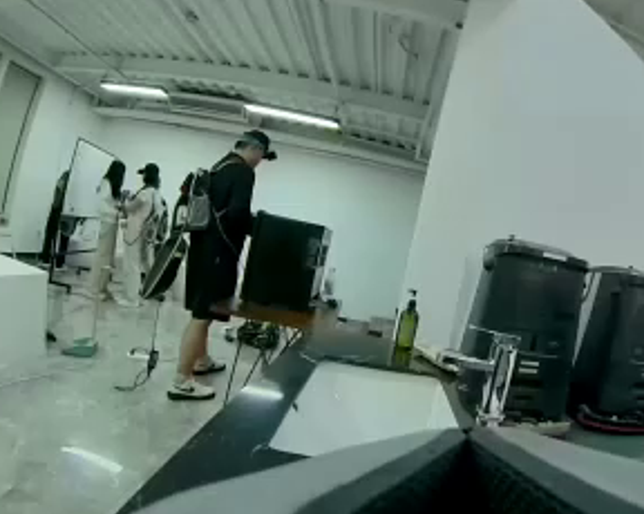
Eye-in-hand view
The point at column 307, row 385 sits 0.694 m from the camera.
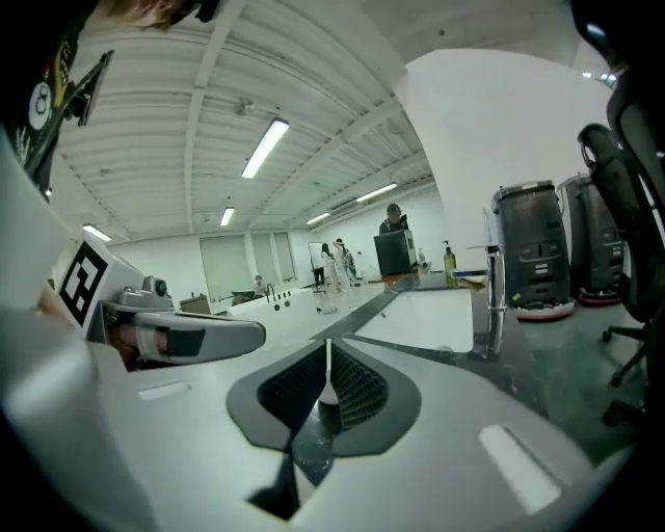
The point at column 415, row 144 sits 2.579 m from the camera.
